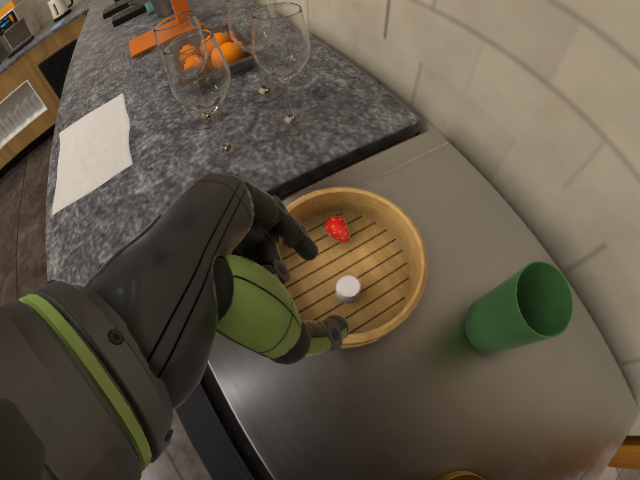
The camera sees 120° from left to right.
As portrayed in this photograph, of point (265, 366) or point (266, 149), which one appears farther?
point (266, 149)

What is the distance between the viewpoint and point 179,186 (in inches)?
17.28

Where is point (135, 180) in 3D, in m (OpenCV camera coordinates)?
(-0.317, -0.102, 0.450)

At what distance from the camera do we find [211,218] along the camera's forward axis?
0.10 meters

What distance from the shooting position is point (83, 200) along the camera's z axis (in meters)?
0.44

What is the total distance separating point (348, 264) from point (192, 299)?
27.6cm

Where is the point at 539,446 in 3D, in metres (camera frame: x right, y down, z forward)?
(0.264, 0.249, 0.238)

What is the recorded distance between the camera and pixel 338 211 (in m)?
0.38

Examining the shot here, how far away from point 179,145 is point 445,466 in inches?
23.97

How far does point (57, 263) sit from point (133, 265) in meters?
0.51

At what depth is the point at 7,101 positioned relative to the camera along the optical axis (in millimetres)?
1501

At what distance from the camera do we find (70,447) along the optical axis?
3.1 cm

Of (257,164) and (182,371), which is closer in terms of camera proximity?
(182,371)

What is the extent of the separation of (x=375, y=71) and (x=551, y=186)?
16.16 inches

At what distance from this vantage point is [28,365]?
3.3 centimetres

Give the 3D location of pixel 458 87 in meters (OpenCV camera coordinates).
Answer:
(0.216, -0.237, 0.399)

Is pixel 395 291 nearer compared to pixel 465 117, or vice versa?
pixel 395 291

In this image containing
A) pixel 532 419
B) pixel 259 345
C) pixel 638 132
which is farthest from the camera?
pixel 532 419

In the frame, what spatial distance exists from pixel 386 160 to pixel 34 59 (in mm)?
2642

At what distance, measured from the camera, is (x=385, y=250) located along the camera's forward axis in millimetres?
352

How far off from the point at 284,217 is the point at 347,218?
200 mm

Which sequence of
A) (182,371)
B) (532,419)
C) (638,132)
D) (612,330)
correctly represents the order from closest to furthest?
(182,371) < (638,132) < (532,419) < (612,330)

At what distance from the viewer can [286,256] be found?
1.153 ft
